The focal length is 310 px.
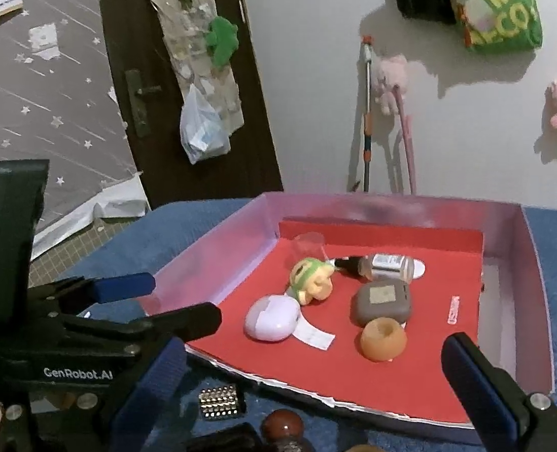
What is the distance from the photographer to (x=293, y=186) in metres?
1.75

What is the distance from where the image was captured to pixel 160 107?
1061mm

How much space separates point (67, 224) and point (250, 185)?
3.040ft

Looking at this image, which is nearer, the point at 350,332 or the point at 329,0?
the point at 350,332

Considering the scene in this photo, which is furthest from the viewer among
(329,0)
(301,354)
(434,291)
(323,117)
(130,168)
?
(323,117)

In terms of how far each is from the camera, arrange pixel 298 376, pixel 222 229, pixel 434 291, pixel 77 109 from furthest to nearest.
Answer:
pixel 77 109 → pixel 222 229 → pixel 434 291 → pixel 298 376

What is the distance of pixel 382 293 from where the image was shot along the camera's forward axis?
0.26 metres

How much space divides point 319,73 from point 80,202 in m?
1.14

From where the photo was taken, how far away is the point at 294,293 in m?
0.30

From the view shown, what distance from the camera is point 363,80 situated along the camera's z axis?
123.5 cm

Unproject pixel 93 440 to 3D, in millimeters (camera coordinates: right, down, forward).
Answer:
(-45, 47, 49)

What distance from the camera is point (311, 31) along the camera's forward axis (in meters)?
1.24

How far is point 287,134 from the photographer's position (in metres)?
1.60

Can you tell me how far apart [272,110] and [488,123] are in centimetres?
106.4

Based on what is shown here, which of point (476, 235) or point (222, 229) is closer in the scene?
point (476, 235)

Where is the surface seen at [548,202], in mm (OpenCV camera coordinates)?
(1158, -126, 968)

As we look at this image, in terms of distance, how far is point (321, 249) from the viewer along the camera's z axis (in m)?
0.33

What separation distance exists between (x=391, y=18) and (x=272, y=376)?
4.413 ft

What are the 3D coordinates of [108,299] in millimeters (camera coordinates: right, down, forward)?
(-131, 53, 206)

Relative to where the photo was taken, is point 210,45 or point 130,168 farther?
point 210,45

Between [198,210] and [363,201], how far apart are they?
1.291 ft

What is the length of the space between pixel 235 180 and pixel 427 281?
1.25m

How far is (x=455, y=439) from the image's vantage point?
0.13 metres
